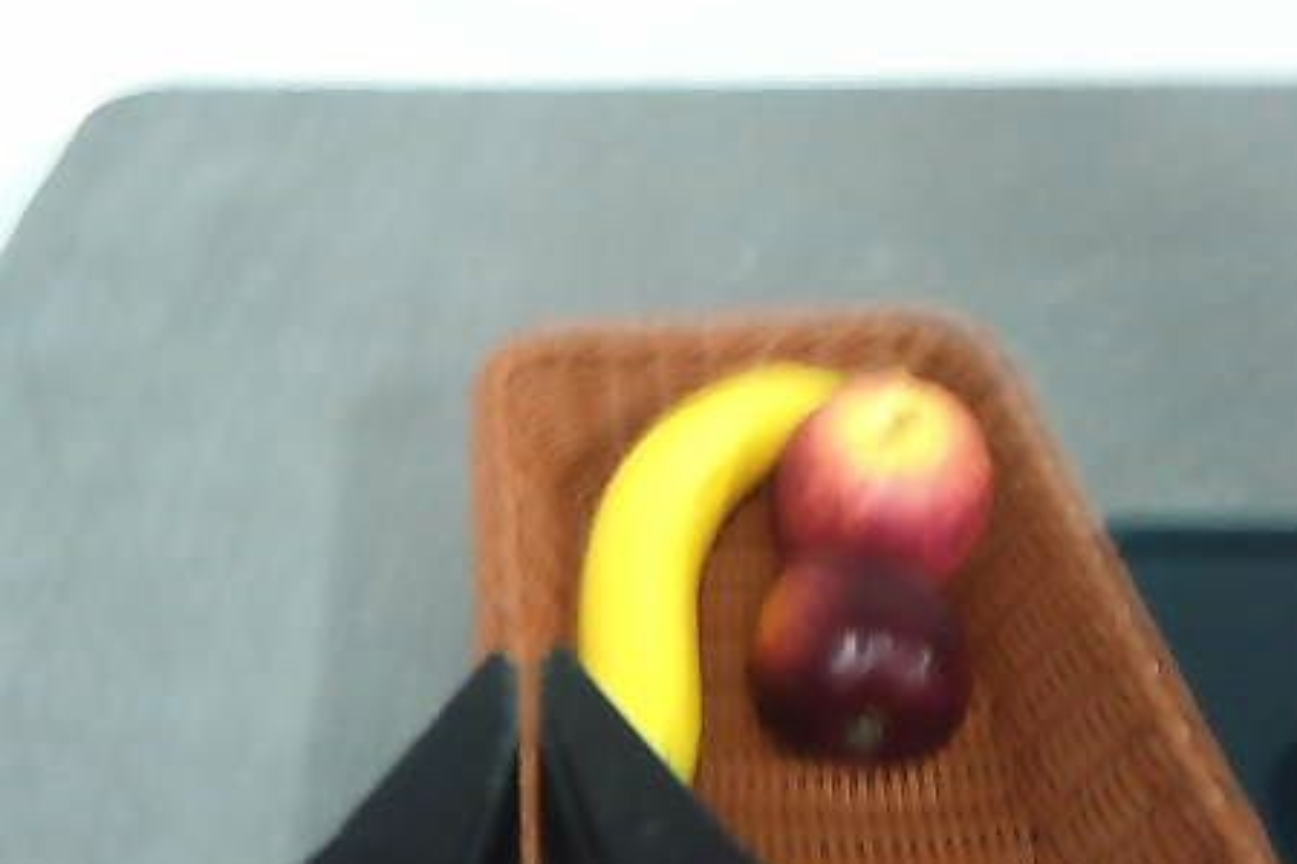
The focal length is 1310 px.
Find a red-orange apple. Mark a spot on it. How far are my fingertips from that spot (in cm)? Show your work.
Where the fingertips would meet: pixel (540, 689), depth ≈ 12.3 cm
Red-orange apple: pixel (885, 475), depth ≈ 42.0 cm
Ahead = object depth − fingertip depth = 42.0 − 12.3 = 29.7 cm
Right of the fingertips ≈ 11.3 cm
Down from the fingertips ≈ 0.3 cm
Distance = √(ahead² + right² + down²) = √(29.7² + 11.3² + 0.3²) = 31.8 cm
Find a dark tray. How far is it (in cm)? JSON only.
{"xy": [1263, 611], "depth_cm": 46.1}
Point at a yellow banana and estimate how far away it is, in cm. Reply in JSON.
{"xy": [697, 460], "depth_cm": 45.5}
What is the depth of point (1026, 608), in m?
0.421
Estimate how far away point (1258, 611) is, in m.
0.461
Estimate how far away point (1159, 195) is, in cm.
67.9
